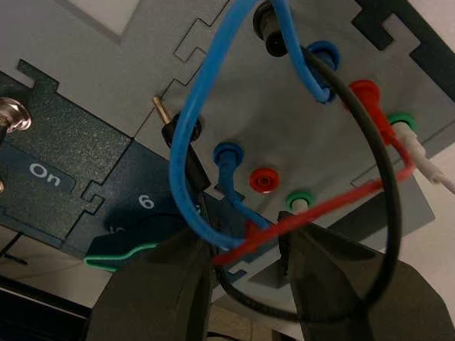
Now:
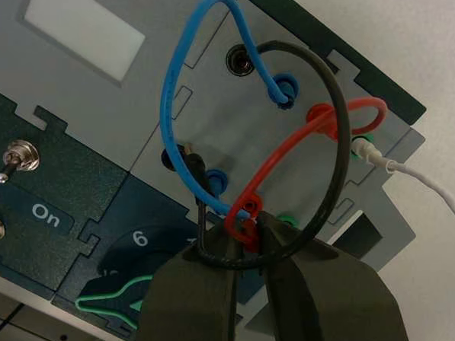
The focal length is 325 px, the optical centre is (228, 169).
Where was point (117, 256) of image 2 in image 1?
[123, 216]
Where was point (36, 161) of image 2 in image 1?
[28, 121]
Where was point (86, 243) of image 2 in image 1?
[90, 202]
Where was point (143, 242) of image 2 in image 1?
[149, 205]
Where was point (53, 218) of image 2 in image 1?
[53, 177]
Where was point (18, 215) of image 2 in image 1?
[15, 172]
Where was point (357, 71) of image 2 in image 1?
[417, 43]
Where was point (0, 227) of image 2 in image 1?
out of view
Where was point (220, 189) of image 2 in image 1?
[234, 164]
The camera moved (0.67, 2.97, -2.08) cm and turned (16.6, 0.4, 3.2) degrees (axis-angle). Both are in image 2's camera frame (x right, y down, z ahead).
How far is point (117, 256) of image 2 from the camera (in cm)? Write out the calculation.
In image 1: (123, 216)
Lens distortion: small
Without the rotation = (123, 216) rotated by (-16.6, -0.4, -3.2) degrees = (116, 326)
Parallax in y = 326 - 256 = 70 px
Pixels from centre = 326 - 169 = 157 px
Depth = (focal length · move down - pixels from centre · move ahead) / parallax = (325 · 2.97 - 157 · (-2.08)) / 70 = (965.25 - (-326.56)) / 70 = 1291.81 / 70 = 18.5 cm
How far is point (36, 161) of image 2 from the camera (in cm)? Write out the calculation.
In image 1: (28, 121)
Lens distortion: small
Without the rotation = (28, 121) rotated by (-16.6, -0.4, -3.2) degrees = (24, 227)
Parallax in y = 227 - 161 = 66 px
Pixels from centre = 227 - 169 = 58 px
Depth = (focal length · move down - pixels from centre · move ahead) / parallax = (325 · 2.97 - 58 · (-2.08)) / 66 = (965.25 - (-120.64)) / 66 = 1085.89 / 66 = 16.5 cm
